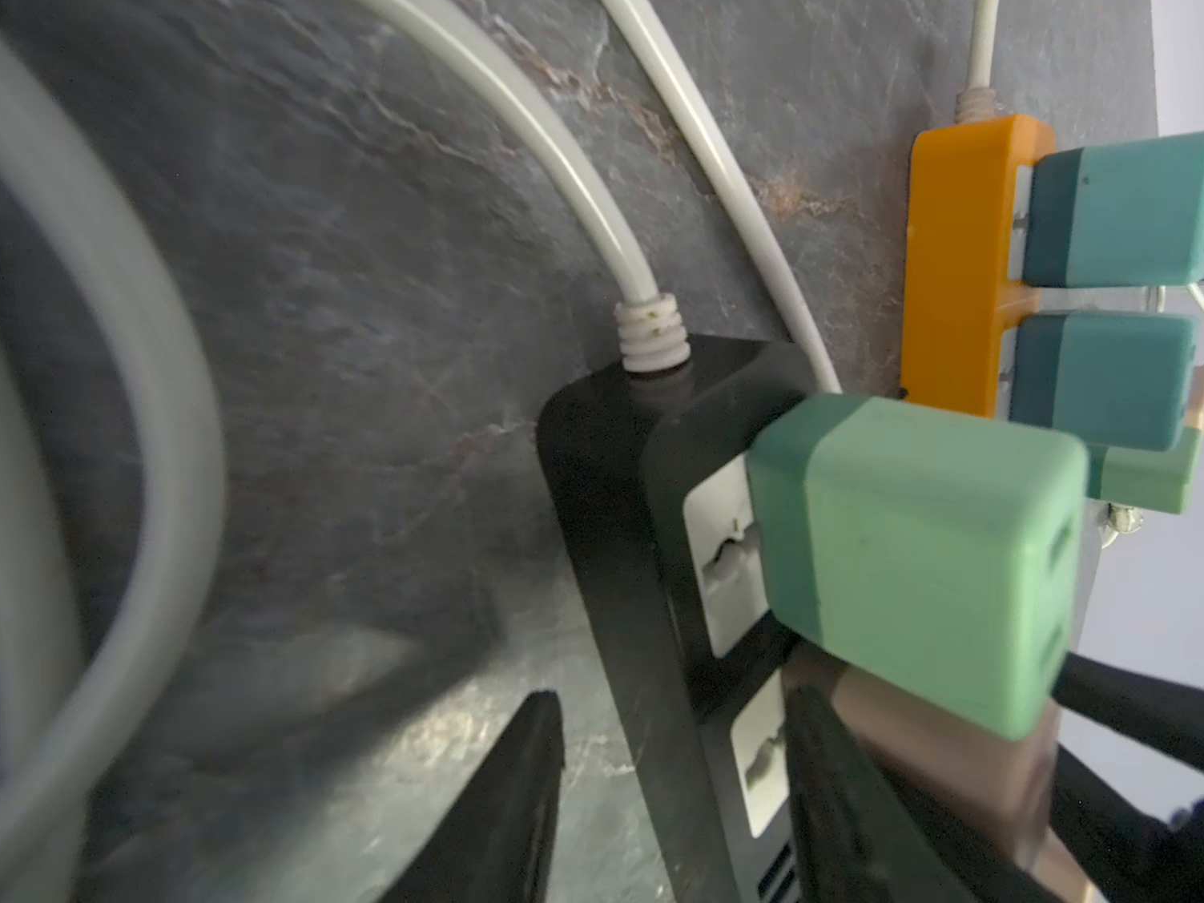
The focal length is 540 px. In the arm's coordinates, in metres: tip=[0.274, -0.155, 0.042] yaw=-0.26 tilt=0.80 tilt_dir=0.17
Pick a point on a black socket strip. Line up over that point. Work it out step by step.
Black socket strip: at (618, 523)
Where the gripper would land: (561, 650)
Error right in the picture ~ -0.003 m
Error up in the picture ~ 0.033 m
Picture right, in the arm's axes = (cos(yaw), sin(yaw)) = (cos(-0.26), sin(-0.26)) = (0.966, -0.257)
Picture up, in the arm's axes = (-sin(yaw), cos(yaw)) = (0.257, 0.966)
Move = error right * picture right + error up * picture up = -0.003 * (0.966, -0.257) + 0.033 * (0.257, 0.966) = (0.006, 0.033) m
New position = tip + move = (0.274, -0.155) + (0.006, 0.033) = (0.280, -0.122) m
Distance to move = sqrt(0.006**2 + 0.033**2) = 0.034 m
Lined up before moving (within 0.02 m)? 0.034 >= 0.02, so no
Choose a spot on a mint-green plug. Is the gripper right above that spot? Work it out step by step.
Mint-green plug: at (926, 557)
Where the gripper would land: (561, 650)
Error right in the picture ~ 0.019 m
Error up in the picture ~ 0.034 m
Picture right, in the arm's axes = (cos(yaw), sin(yaw)) = (cos(-0.26), sin(-0.26)) = (0.966, -0.257)
Picture up, in the arm's axes = (-sin(yaw), cos(yaw)) = (0.257, 0.966)
Move = error right * picture right + error up * picture up = 0.019 * (0.966, -0.257) + 0.034 * (0.257, 0.966) = (0.027, 0.028) m
New position = tip + move = (0.274, -0.155) + (0.027, 0.028) = (0.301, -0.127) m
Distance to move = sqrt(0.027**2 + 0.028**2) = 0.039 m
Lined up (within 0.02 m)? 0.039 >= 0.02, so no
